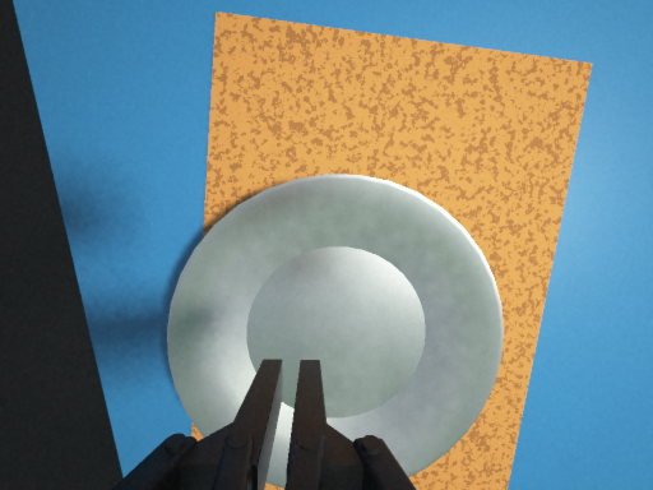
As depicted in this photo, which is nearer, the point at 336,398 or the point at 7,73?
the point at 336,398

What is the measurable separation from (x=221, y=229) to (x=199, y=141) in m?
0.067

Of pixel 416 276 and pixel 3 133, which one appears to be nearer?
pixel 416 276

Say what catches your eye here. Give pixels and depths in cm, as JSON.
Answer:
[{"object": "plate", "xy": [343, 308], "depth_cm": 23.3}]

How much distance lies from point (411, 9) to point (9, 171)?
1.120 m

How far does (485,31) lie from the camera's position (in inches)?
8.55

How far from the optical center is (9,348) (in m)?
0.909

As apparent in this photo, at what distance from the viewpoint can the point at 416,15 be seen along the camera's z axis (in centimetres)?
21.4

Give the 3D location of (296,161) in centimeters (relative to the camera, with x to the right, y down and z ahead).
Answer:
(-2.2, -6.0, 22.2)

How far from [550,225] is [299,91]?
0.211 metres

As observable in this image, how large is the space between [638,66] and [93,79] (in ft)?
1.263

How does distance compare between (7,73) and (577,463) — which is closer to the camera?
(577,463)

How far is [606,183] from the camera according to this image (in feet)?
0.769

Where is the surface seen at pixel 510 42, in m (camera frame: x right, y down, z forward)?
(0.130, -0.143, 0.219)

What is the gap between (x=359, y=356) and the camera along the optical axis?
0.239 metres

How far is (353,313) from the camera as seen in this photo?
0.234 m

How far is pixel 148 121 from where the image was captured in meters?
0.216

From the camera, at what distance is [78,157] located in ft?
0.714
